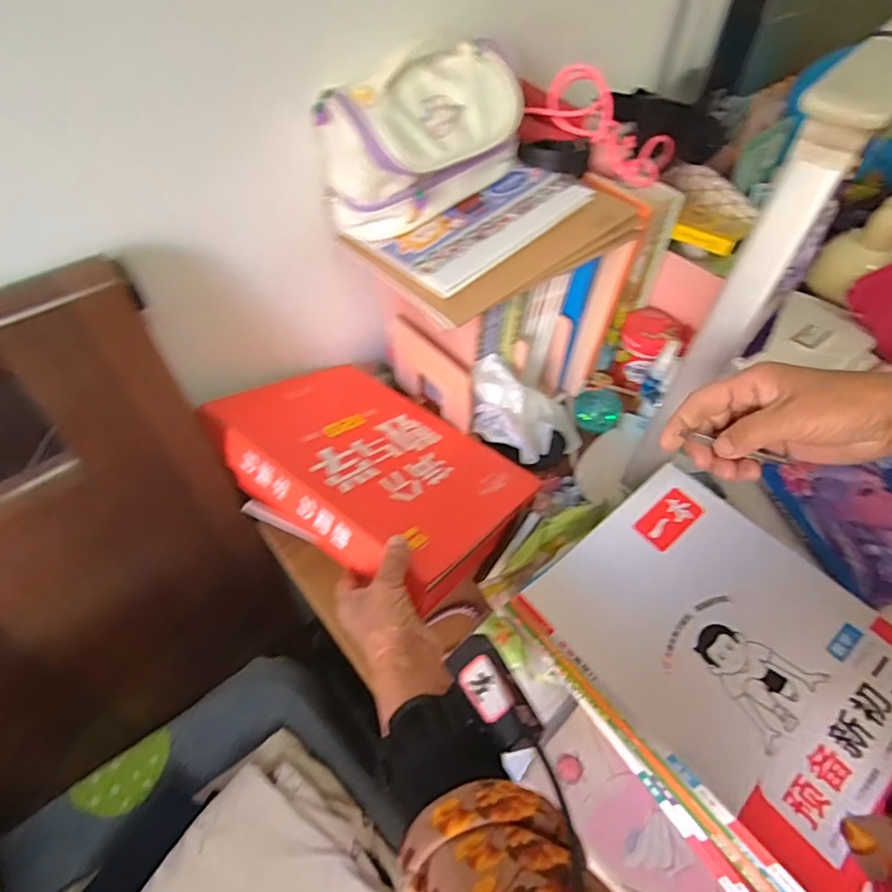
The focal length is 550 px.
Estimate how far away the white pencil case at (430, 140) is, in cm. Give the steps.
Edge pixels: (324, 181), (521, 87)
Physical size ~ 20.6 cm
Size in pixels = sqrt((521 - 324)**2 + (181 - 87)**2) = 218 px
Distance = focal length * physical size / size in pixels = 550 * 20.6 / 218 = 52.0 cm
